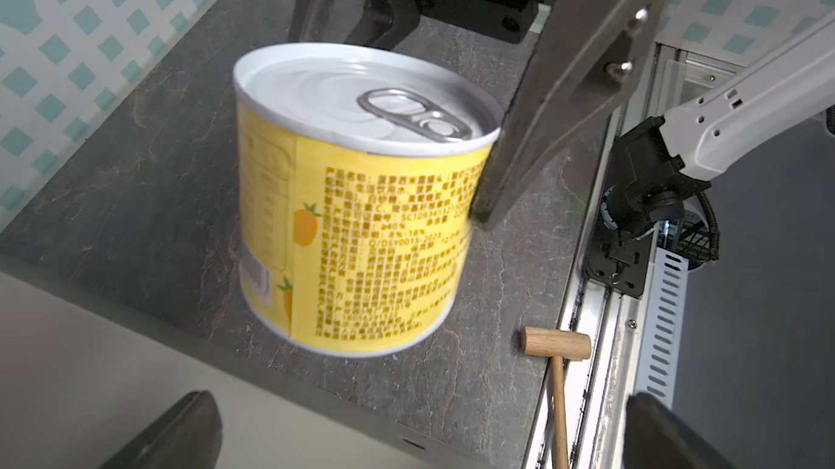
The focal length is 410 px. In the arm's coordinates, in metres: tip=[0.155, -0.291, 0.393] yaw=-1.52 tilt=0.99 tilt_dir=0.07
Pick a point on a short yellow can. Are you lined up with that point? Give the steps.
Short yellow can: pixel (354, 285)
Going straight down, the gripper lands at: (424, 436)
Offset right in the picture ~ -0.014 m
Offset up in the picture ~ 0.028 m
Picture right, in the arm's axes = (cos(yaw), sin(yaw)) = (cos(-1.52), sin(-1.52)) = (0.051, -0.999)
Picture up, in the arm's axes = (-sin(yaw), cos(yaw)) = (0.999, 0.051)
Move = offset right * picture right + offset up * picture up = -0.014 * (0.051, -0.999) + 0.028 * (0.999, 0.051) = (0.027, 0.015) m
Target = tip + move = (0.155, -0.291) + (0.027, 0.015) = (0.182, -0.276) m
Length of the move = sqrt(0.027**2 + 0.015**2) = 0.031 m
Lined up (within 0.02 m)? 0.031 >= 0.02, so no
